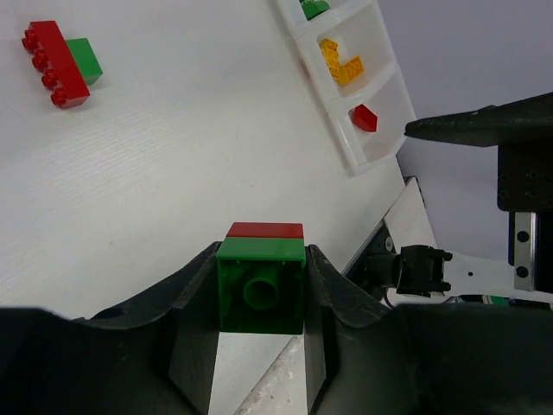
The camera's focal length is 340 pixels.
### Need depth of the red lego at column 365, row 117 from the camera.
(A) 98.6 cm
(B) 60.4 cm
(B) 60.4 cm

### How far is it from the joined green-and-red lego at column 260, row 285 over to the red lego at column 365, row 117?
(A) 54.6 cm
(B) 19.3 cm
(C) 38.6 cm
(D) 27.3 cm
(A) 54.6 cm

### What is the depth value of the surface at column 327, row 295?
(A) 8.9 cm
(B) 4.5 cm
(A) 8.9 cm

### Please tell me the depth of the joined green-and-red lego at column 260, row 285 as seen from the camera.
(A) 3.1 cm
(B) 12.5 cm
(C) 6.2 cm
(B) 12.5 cm

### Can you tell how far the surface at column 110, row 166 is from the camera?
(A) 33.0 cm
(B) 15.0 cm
(A) 33.0 cm

